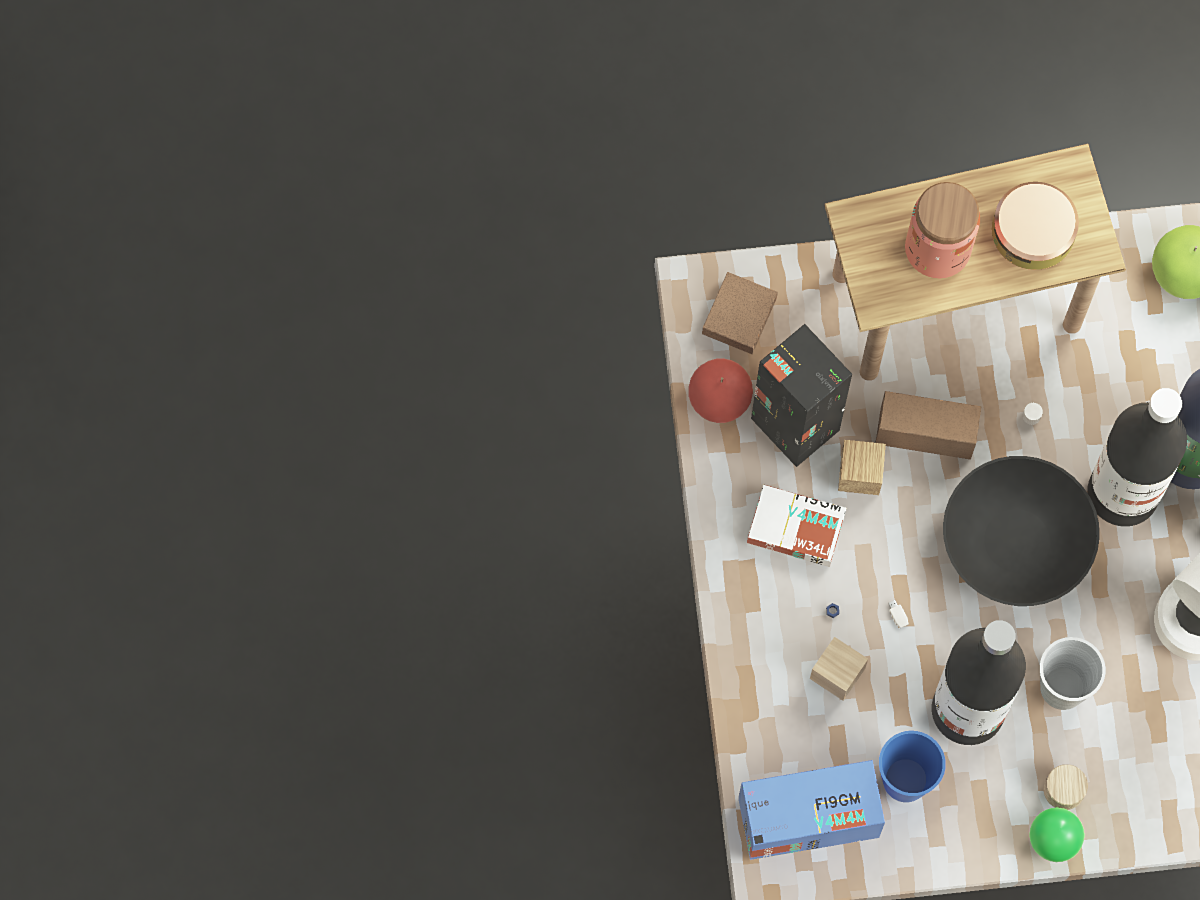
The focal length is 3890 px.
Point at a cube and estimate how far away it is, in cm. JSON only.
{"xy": [838, 668], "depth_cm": 395.9}
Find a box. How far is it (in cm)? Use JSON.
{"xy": [811, 810], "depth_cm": 388.0}
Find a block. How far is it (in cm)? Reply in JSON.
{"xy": [861, 467], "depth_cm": 402.1}
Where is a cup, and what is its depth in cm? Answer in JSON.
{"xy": [1070, 672], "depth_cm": 399.9}
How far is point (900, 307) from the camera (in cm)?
391.5
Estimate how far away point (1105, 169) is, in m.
4.842
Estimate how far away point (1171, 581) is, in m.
4.033
